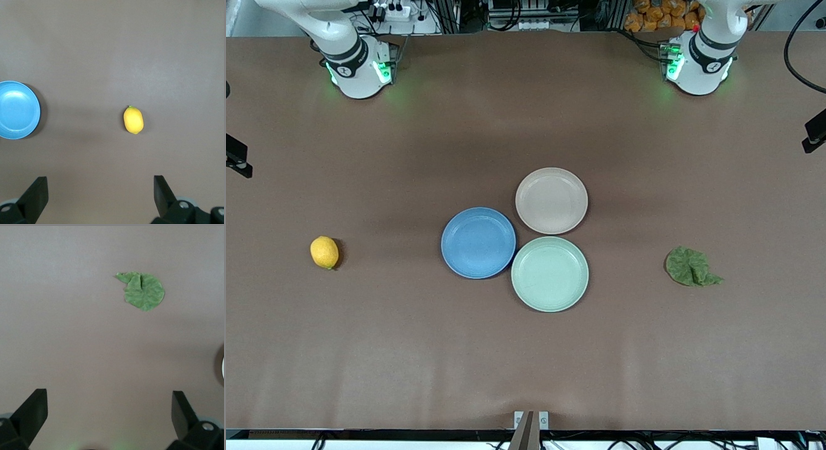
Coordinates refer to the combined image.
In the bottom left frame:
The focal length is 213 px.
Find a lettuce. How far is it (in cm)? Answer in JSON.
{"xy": [142, 290], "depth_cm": 61.8}
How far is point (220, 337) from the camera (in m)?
0.646
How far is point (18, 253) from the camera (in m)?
0.610
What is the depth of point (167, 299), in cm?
62.9
